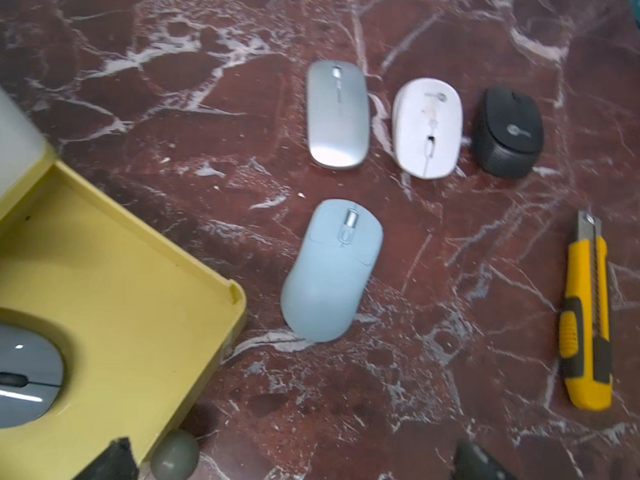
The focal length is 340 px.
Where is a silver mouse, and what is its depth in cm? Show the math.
Position in the image: (338, 104)
Edge pixels: (338, 61), (338, 169)
Apparent span = 169 − 61 = 108 px
Real span ≈ 10.3 cm
Distance = focal length × real span / apparent span = 340 × 10.3 / 108 = 32.4 cm
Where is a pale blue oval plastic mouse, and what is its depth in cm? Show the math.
Position in the image: (324, 285)
Edge pixels: (304, 338), (357, 204)
Apparent span = √((357 − 304)² + (338 − 204)²) = 144 px
Real span ≈ 11.0 cm
Distance = focal length × real span / apparent span = 340 × 11.0 / 144 = 26.0 cm
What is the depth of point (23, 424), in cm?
21.8
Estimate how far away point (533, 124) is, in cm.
31.3
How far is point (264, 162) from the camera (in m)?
0.31
